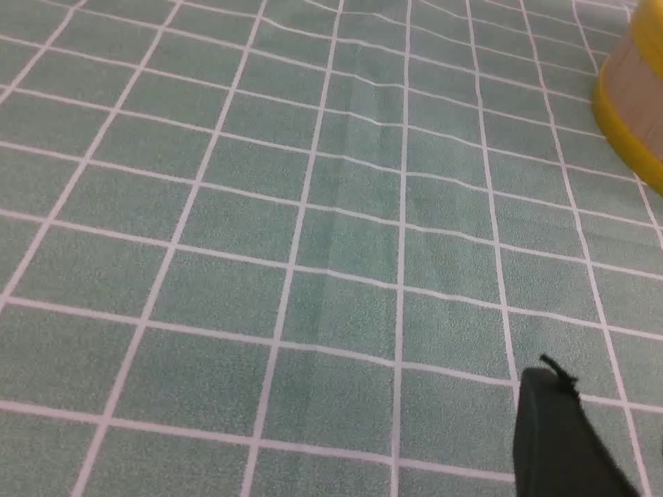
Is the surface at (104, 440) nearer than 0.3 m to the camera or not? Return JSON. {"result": true}
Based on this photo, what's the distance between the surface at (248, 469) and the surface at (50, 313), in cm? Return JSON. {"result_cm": 9.0}
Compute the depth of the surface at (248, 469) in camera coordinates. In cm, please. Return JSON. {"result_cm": 20.4}
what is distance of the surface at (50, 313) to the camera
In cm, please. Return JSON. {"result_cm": 22.9}
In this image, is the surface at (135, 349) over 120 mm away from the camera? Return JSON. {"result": true}
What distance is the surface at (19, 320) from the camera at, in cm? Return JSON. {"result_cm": 22.5}
